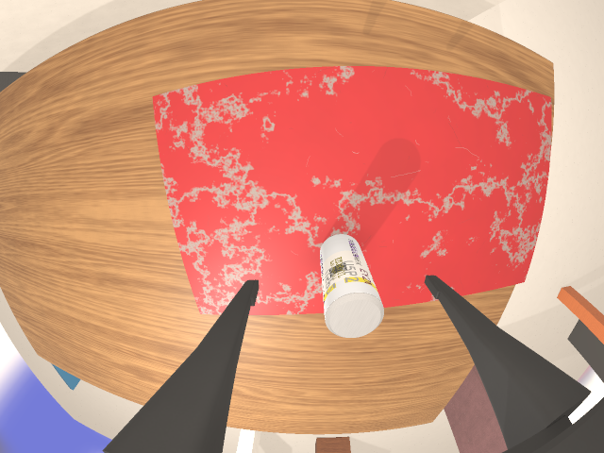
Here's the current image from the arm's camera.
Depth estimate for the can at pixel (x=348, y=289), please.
~21.1 cm
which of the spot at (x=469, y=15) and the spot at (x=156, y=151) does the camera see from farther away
the spot at (x=469, y=15)
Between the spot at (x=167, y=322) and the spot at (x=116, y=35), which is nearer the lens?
the spot at (x=116, y=35)
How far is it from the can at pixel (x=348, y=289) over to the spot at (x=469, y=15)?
~71.4 cm
